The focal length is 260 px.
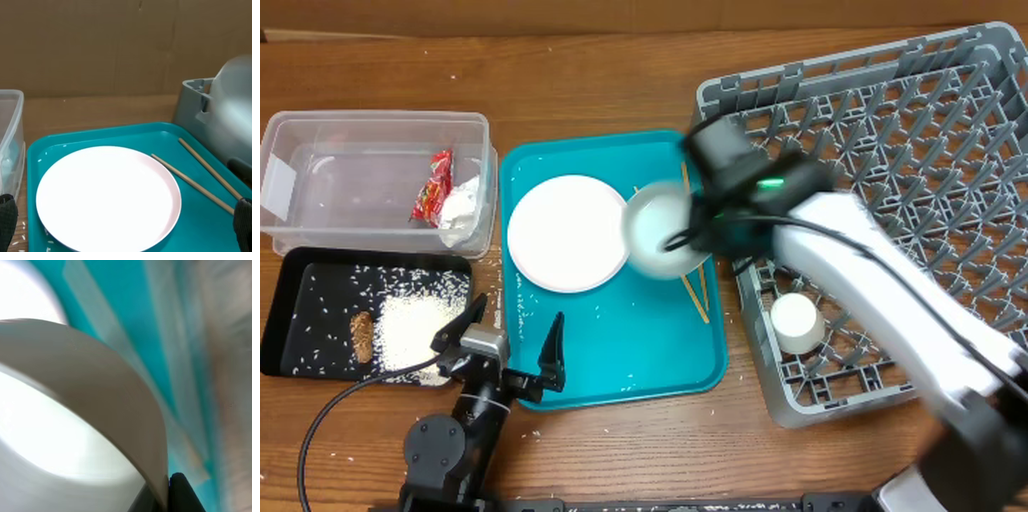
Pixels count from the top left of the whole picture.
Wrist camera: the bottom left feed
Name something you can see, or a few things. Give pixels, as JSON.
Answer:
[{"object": "bowl wall", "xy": [72, 409]}]

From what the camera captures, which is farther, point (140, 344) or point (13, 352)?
point (140, 344)

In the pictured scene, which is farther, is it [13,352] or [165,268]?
[165,268]

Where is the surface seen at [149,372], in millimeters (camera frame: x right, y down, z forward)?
(23, -13, 249)

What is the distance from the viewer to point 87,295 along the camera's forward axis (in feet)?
0.857

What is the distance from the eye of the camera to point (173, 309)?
23.5 centimetres

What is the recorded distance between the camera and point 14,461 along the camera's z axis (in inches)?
5.88

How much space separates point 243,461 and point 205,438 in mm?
40

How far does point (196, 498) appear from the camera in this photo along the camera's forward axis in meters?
0.070

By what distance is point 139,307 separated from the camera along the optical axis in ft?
0.807

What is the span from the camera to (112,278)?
0.252m

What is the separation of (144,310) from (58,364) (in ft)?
0.595

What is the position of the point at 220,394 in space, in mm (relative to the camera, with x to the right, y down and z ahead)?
(86, 8, 228)

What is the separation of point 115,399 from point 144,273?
0.190 m

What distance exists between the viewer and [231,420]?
0.744ft

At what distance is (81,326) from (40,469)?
15.6 centimetres

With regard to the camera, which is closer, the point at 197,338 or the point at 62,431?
the point at 62,431

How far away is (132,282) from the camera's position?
0.805ft
